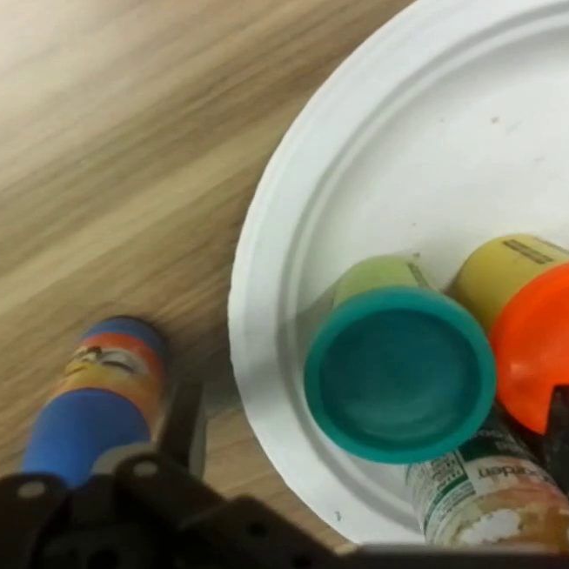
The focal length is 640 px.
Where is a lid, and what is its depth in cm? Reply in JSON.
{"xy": [399, 364], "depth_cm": 17.2}
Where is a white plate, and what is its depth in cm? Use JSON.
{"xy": [477, 129], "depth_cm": 19.8}
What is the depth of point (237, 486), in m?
0.252
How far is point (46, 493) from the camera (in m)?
0.105
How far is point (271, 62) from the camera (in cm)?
19.1
